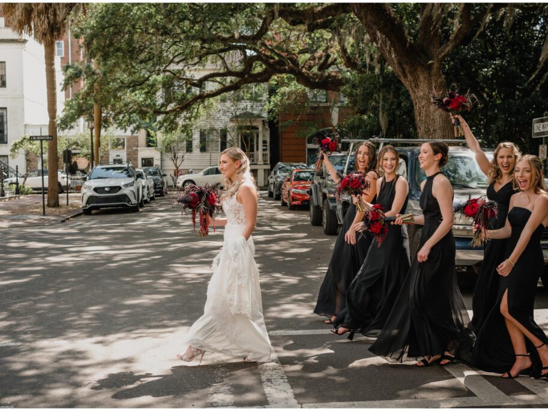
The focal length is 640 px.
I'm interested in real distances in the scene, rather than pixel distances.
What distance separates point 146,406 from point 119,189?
766 inches

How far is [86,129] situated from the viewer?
5914cm

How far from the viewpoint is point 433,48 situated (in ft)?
50.9

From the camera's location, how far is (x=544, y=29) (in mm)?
18704

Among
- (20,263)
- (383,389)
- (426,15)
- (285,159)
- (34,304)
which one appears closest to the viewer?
(383,389)

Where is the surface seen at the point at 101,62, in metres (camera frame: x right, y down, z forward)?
(-6.11, -5.05, 22.38)

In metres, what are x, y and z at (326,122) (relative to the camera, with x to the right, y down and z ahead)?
(3.84, -6.14, 46.82)

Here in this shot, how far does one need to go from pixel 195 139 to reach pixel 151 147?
5.47 m

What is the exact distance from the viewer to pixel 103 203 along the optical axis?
75.4 feet

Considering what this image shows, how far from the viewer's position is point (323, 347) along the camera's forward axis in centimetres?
609

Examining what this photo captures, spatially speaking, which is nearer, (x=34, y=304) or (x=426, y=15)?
(x=34, y=304)

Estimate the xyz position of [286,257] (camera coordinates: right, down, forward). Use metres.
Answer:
(0.23, 0.99, 12.02)

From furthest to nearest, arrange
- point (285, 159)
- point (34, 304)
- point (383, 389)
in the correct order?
1. point (285, 159)
2. point (34, 304)
3. point (383, 389)

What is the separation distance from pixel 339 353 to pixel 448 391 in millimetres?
1266

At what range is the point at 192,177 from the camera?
4067 cm

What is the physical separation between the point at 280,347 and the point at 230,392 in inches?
54.5

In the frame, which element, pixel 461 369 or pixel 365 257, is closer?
pixel 461 369

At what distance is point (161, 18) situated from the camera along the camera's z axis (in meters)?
20.5

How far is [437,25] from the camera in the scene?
15.4 metres

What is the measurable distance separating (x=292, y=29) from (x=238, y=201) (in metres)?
21.4

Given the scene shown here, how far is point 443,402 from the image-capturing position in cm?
460

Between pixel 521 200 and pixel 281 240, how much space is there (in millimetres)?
9467

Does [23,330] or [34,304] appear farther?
[34,304]
